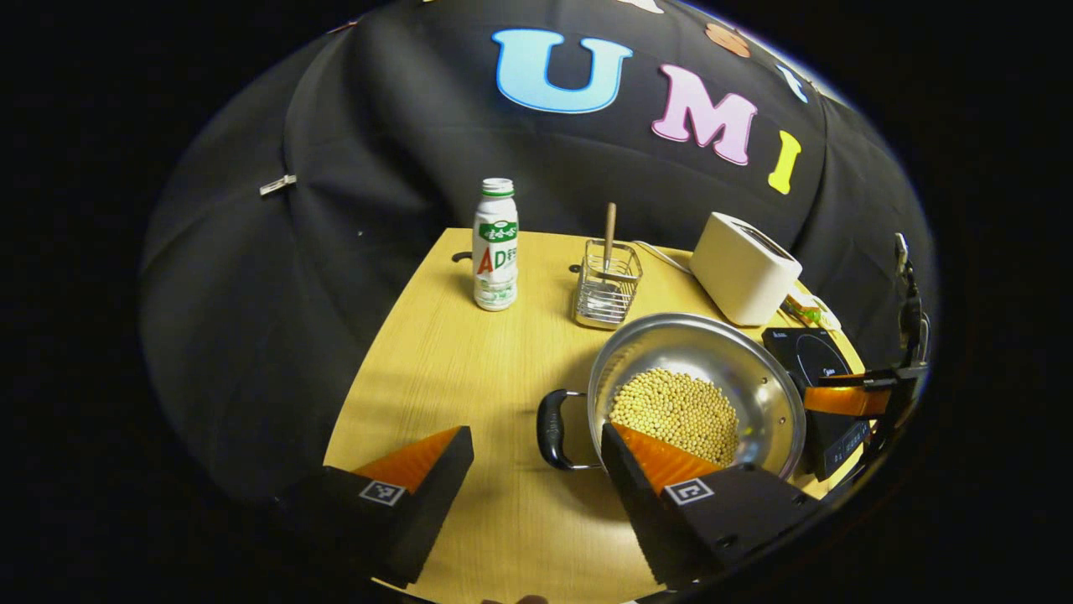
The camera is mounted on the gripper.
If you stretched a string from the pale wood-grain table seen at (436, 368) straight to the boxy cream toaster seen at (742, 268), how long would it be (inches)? It comes to 20 in.
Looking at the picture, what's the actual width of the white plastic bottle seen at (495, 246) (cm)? 6 cm or so.
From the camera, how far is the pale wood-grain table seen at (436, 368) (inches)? Roughly 11 in from the viewpoint.
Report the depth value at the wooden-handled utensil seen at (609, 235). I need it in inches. Its depth is about 15 in.
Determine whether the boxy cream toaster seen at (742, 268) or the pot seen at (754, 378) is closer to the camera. The closer one is the pot.
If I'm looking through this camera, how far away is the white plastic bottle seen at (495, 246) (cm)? About 32 cm.
